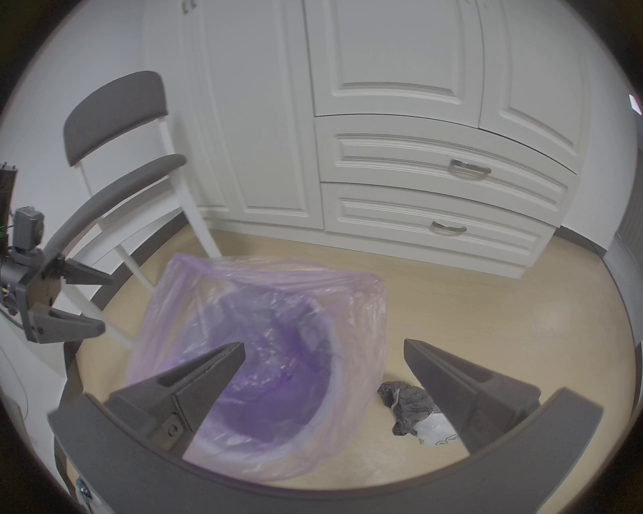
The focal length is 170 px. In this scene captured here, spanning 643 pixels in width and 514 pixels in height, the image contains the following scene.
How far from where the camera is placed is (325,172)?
46.7cm

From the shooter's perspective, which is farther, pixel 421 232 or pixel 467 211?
pixel 421 232

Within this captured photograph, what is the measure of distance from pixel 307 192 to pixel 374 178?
21.5cm

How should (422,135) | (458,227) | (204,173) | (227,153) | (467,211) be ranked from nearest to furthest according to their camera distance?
(422,135)
(467,211)
(458,227)
(227,153)
(204,173)

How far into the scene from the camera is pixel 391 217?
49.5cm

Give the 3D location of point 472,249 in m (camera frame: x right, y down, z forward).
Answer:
(0.489, -0.029, 0.451)

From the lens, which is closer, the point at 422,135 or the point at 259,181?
the point at 422,135

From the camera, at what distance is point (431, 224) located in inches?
18.12

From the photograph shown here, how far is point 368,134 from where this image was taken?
0.360 m

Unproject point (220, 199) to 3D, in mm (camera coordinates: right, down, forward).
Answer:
(-454, -261, 690)

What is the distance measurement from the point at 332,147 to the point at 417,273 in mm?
469

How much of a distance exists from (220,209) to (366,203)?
0.657 meters

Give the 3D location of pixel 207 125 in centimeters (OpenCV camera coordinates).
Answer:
(-40.8, -47.2, 45.2)

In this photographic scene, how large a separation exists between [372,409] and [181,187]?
0.577m

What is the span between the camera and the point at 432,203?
42.0cm

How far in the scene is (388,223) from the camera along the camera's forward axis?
51.5 centimetres

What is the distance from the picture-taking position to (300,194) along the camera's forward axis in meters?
0.550

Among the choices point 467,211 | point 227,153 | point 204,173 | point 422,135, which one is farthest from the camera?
point 204,173

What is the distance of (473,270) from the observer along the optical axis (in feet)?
1.659

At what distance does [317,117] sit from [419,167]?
0.286 meters

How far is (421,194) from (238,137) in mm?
589

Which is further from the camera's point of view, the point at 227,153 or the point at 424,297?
the point at 227,153

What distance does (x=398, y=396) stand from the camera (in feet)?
0.757
